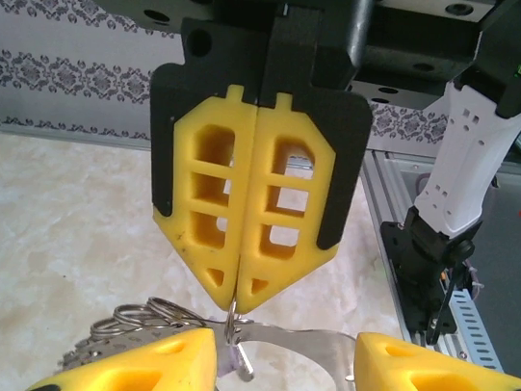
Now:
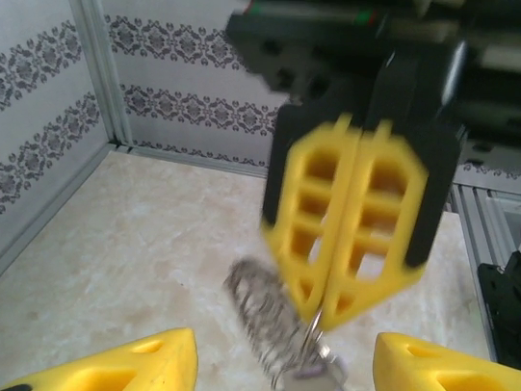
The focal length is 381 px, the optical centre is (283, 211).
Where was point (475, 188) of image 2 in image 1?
[374, 151]
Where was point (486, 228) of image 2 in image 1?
[386, 188]
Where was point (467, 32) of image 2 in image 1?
moved
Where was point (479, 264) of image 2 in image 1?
[381, 223]
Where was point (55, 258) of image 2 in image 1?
out of view
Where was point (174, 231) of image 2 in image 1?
[52, 217]
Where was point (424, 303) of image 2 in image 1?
[332, 266]
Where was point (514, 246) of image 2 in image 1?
[411, 201]
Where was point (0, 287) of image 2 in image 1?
out of view
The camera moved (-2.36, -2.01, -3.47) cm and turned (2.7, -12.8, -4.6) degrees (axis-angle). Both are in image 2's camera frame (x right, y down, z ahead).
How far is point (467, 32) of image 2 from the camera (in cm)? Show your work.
Match in image 1: it moved, so can't triangulate
Estimated depth ≈ 10.0 cm
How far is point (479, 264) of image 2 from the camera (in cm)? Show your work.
Match in image 1: (381, 223)
Lens distortion: small
Without the rotation = (381, 223) rotated by (-2.7, 12.8, 4.6) degrees = (477, 255)
Shift in y = 255 - 264 = -9 px, too small to triangulate
Estimated depth ≈ 63.1 cm
